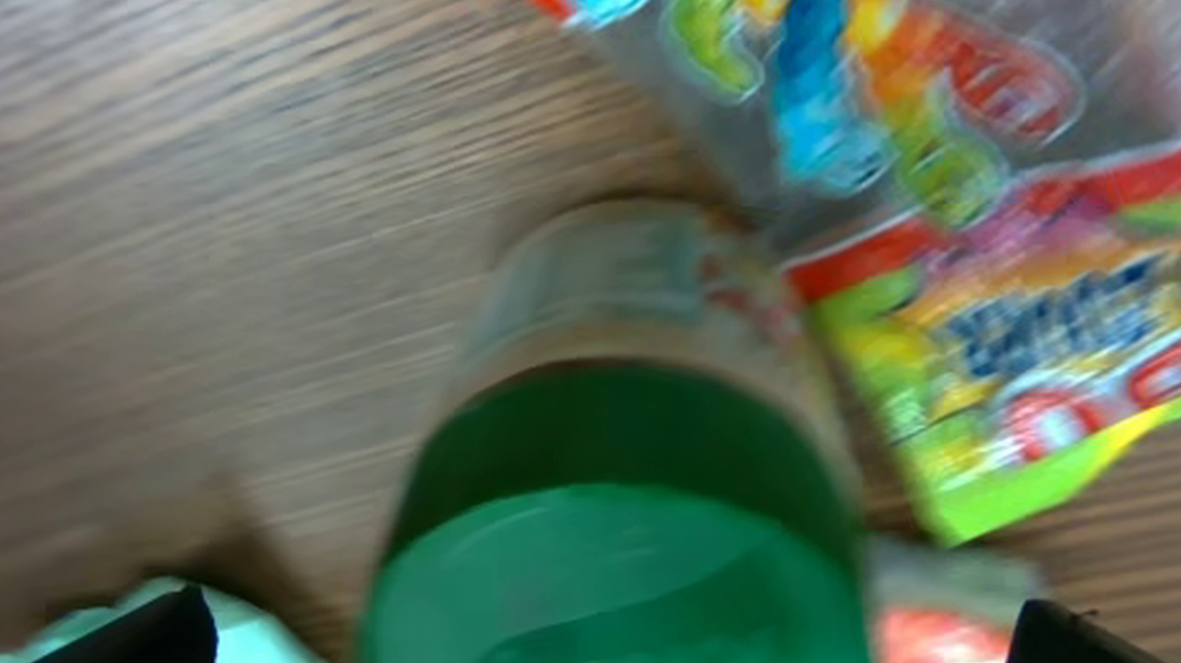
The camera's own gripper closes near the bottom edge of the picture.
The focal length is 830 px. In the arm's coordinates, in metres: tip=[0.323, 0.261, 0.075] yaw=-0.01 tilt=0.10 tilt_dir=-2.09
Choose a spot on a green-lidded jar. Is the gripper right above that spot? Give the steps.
Green-lidded jar: pixel (613, 631)
Going straight down, the gripper lands at: (610, 604)
Offset right in the image ≈ 0.001 m
Offset up in the image ≈ -0.004 m
Image right, in the arm's axes = (cos(yaw), sin(yaw)) = (cos(-0.01), sin(-0.01)) = (1.000, -0.010)
Image up, in the arm's axes = (-sin(yaw), cos(yaw)) = (0.010, 1.000)
Move = offset right × image right + offset up × image up = 0.001 × (1.000, -0.010) + (-0.004) × (0.010, 1.000) = (0.001, -0.004) m
Target = tip + move = (0.323, 0.261) + (0.001, -0.004) = (0.324, 0.257) m
Distance to move = √(0.001² + (-0.004)²) = 0.004 m
Lined up (within 0.02 m)? 0.004 < 0.02, so yes
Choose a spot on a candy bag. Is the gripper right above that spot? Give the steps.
Candy bag: pixel (1044, 93)
Going straight down, the gripper lands at: (610, 604)
Offset right in the image ≈ 0.059 m
Offset up in the image ≈ 0.050 m
Image right, in the arm's axes = (cos(yaw), sin(yaw)) = (cos(-0.01), sin(-0.01)) = (1.000, -0.010)
Image up, in the arm's axes = (-sin(yaw), cos(yaw)) = (0.010, 1.000)
Move = offset right × image right + offset up × image up = 0.059 × (1.000, -0.010) + 0.050 × (0.010, 1.000) = (0.059, 0.049) m
Target = tip + move = (0.323, 0.261) + (0.059, 0.049) = (0.382, 0.310) m
Distance to move = √(0.059² + 0.049²) = 0.077 m
Lined up (within 0.02 m)? 0.077 ≥ 0.02, so no
